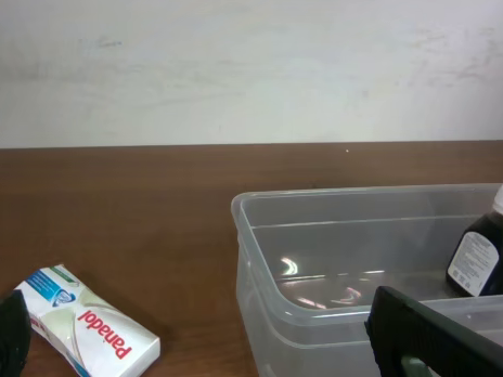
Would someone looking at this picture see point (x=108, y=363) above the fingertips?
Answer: No.
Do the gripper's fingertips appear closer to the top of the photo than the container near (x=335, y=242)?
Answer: No.
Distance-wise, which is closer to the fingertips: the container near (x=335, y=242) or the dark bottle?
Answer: The container.
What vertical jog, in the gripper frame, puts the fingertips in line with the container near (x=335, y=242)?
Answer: Down: 12.2 cm.
